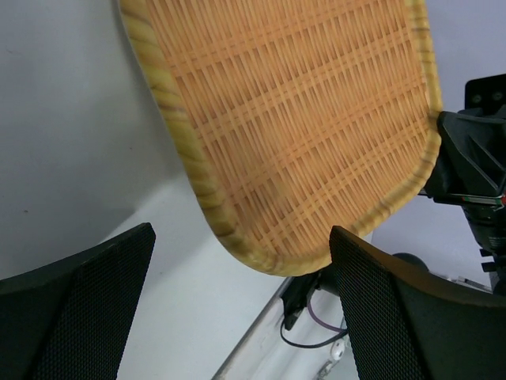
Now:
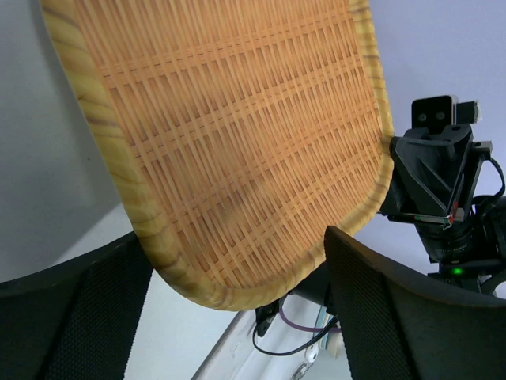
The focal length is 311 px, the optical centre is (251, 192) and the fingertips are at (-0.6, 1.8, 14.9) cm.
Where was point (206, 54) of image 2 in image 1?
[256, 38]
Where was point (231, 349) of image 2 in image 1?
[259, 340]
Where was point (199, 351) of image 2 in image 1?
[228, 340]
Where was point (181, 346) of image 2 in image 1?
[212, 333]
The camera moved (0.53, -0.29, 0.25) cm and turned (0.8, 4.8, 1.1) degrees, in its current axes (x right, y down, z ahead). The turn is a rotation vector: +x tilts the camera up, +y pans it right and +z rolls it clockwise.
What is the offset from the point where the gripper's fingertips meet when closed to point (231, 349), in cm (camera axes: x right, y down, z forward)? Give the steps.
In image 1: (259, 340)
Lens distortion: small
Without the rotation = (259, 340) rotated by (-0.8, -4.8, -1.1) degrees = (236, 346)
Shift in x = 236 − 231 = 5 px, too small to triangulate
Depth ≈ 34.1 cm
Right of the camera ≈ -2.3 cm
Down from the camera ≈ 17.4 cm
From the fingertips = (right, down, depth) − fingertips = (-2.3, 17.4, 34.1) − (-0.6, 1.8, 14.9) = (-1.7, 15.6, 19.2) cm
Between the fingers? no
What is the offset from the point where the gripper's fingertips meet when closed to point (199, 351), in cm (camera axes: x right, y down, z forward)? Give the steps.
In image 1: (228, 340)
Lens distortion: small
Without the rotation = (228, 340) rotated by (-0.8, -4.8, -1.1) degrees = (204, 347)
Shift in x = 204 − 199 = 5 px, too small to triangulate
Depth ≈ 28.6 cm
Right of the camera ≈ -4.9 cm
Down from the camera ≈ 14.9 cm
From the fingertips = (right, down, depth) − fingertips = (-4.9, 14.9, 28.6) − (-0.6, 1.8, 14.9) = (-4.3, 13.1, 13.7) cm
Between the fingers? no
